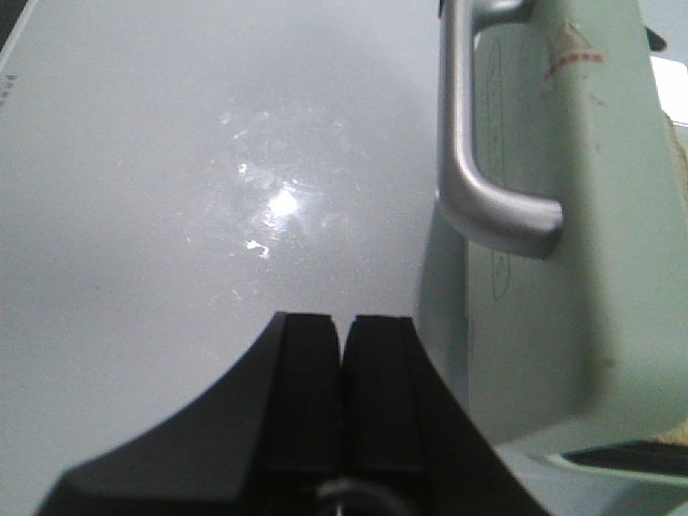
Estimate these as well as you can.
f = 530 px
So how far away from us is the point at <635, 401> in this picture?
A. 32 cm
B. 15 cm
B
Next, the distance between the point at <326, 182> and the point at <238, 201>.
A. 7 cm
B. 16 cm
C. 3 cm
A
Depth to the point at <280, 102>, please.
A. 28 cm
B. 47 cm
B
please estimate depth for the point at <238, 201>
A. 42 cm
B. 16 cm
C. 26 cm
A
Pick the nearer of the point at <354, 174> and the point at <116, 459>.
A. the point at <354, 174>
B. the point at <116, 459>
B
